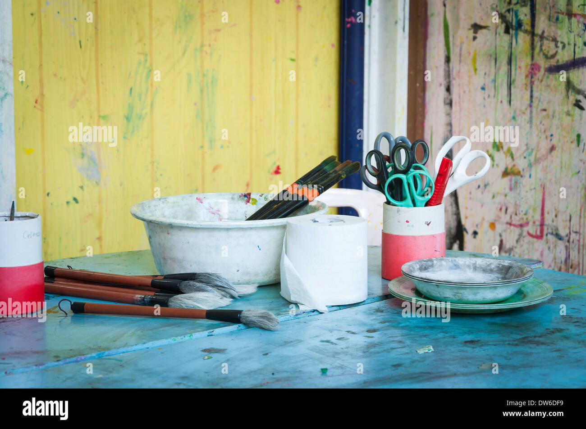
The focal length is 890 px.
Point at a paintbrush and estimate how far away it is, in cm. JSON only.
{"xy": [189, 313], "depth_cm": 107.1}
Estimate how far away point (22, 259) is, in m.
1.079
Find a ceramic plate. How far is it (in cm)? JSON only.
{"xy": [513, 302], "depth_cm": 108.0}
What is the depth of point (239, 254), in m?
1.184
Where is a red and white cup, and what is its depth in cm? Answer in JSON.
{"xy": [410, 236], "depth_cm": 123.1}
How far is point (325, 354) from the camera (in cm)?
97.4
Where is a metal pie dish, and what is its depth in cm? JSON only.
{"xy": [466, 278], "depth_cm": 115.5}
